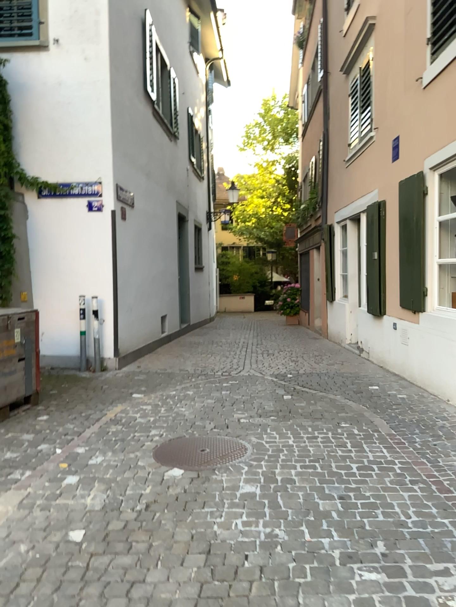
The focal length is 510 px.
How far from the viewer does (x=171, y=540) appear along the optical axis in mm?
2439

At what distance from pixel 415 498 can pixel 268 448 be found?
115cm

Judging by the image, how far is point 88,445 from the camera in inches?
151

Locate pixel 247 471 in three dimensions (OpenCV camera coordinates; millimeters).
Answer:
(128, 1120, 3254)

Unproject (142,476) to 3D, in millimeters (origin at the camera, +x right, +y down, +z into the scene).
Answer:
(-534, 1139, 3221)

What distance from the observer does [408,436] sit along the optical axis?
3916mm

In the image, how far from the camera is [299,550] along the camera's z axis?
7.50 feet

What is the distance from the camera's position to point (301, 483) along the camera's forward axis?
9.96 ft

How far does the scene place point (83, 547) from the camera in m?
2.41

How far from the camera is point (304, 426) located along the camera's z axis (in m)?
4.22

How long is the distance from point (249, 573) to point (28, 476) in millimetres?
1798

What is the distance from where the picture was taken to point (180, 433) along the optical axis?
13.3 ft

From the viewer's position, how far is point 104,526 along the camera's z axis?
2607mm

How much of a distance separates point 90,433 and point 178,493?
4.60 feet

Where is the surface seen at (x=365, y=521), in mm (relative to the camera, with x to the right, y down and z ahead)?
(692, 1123, 2539)
